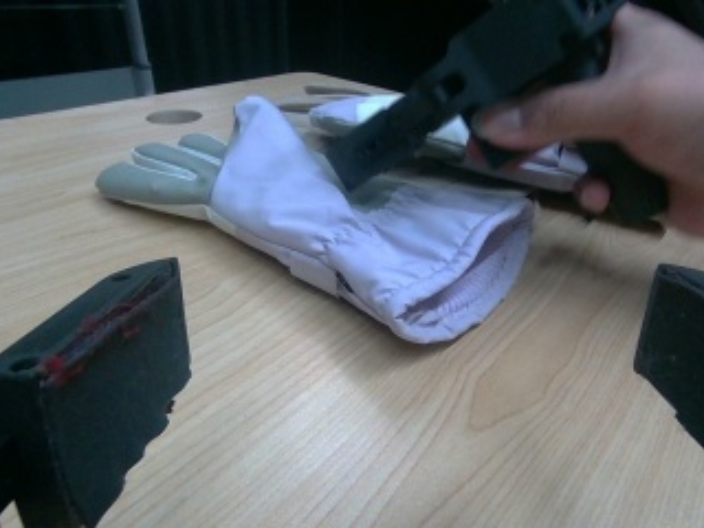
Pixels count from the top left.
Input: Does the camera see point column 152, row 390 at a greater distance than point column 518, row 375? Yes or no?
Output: No
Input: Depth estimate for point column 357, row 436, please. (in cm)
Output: 15.7 centimetres
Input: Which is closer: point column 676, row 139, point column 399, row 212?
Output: Point column 676, row 139
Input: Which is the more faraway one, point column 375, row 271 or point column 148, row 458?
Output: Point column 375, row 271
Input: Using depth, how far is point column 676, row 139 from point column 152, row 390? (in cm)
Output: 19.0 centimetres
